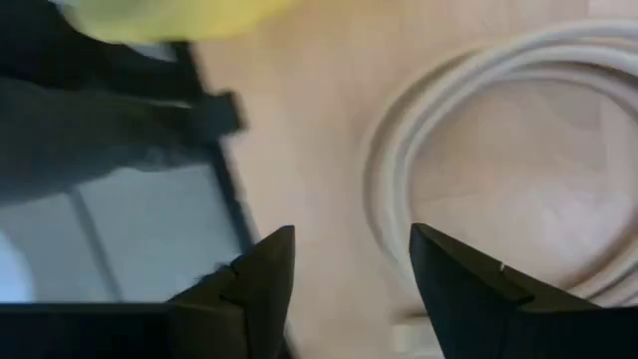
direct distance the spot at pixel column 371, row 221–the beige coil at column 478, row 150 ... 6.5 cm
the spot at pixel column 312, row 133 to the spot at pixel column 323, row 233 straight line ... 6.0 cm
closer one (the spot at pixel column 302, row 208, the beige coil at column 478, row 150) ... the beige coil at column 478, row 150
